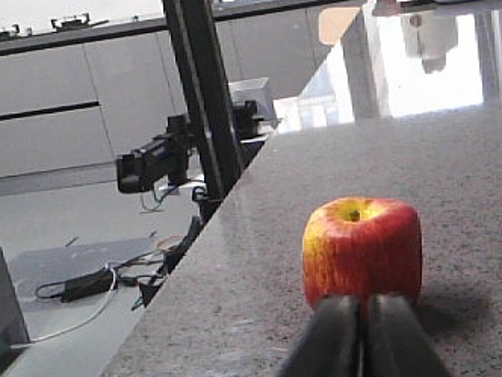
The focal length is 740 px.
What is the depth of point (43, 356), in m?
2.356
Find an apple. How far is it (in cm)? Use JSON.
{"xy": [362, 239], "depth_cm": 37.9}
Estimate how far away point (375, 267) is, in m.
0.379
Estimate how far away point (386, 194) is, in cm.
62.9
